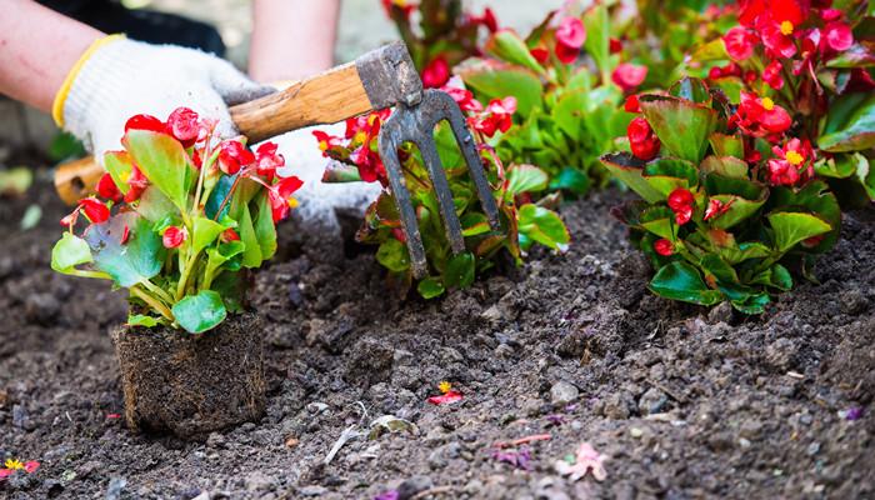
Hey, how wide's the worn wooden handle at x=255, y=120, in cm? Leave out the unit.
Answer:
2.5
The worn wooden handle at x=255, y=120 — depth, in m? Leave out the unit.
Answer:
1.045
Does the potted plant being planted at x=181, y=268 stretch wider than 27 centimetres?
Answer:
no
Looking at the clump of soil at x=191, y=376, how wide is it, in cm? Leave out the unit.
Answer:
9.1
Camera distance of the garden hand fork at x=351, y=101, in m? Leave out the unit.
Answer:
0.988
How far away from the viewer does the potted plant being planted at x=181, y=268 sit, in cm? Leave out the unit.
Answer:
95.2
